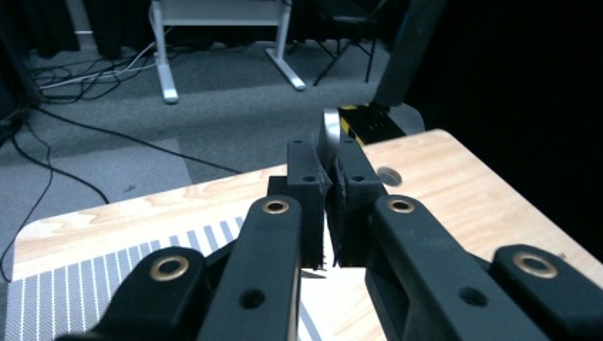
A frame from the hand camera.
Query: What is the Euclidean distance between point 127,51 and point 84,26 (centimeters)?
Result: 24.4
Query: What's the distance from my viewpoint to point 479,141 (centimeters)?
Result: 133.8
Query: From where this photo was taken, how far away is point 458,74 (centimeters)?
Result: 139.1
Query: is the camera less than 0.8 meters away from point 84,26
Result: No.
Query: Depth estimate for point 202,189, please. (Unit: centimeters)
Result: 47.1
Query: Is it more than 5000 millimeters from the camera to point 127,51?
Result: No.
